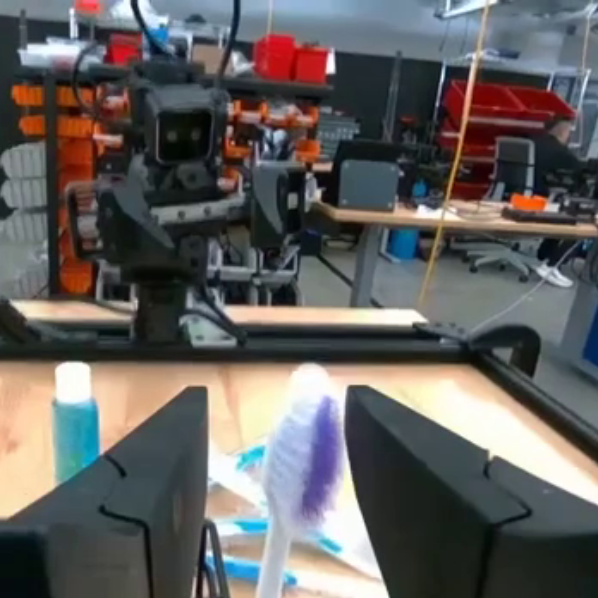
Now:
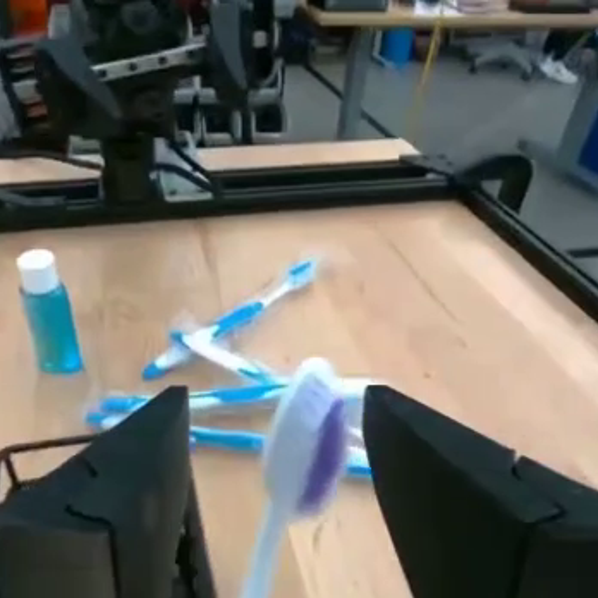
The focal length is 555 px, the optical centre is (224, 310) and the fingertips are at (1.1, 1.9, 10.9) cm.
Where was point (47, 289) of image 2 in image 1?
[80, 400]
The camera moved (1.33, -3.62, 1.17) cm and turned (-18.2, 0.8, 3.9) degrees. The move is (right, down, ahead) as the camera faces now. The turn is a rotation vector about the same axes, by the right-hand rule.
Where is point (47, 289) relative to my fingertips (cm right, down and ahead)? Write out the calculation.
In image 1: (80, 400)
Lens distortion: small
With the camera's turn undone = (80, 400) rotated by (18.2, -0.8, -3.9) degrees = (73, 232)
Disparity in y = 232 − 289 = -57 px
Pixels from centre = 232 − 310 = -78 px
Depth = (focal length × move down − pixels from centre × move ahead) / disparity = (555 × (-3.62) − (-78) × 1.17) / (-57) = (-2009.1 − (-91.26)) / (-57) = -1917.84 / (-57) = 33.6 cm
Right of the camera = (x − centre x) × depth / focal length = (47 − 224) × 33.6 / 555 = -10.7 cm
Down from the camera = (y − centre y) × depth / focal length = (289 − 310) × 33.6 / 555 = -1.3 cm
From the fingertips = (right, down, depth) − fingertips = (-10.7, -1.3, 33.6) − (1.1, 1.9, 10.9) = (-11.8, -3.2, 22.7) cm
Between the fingers? no
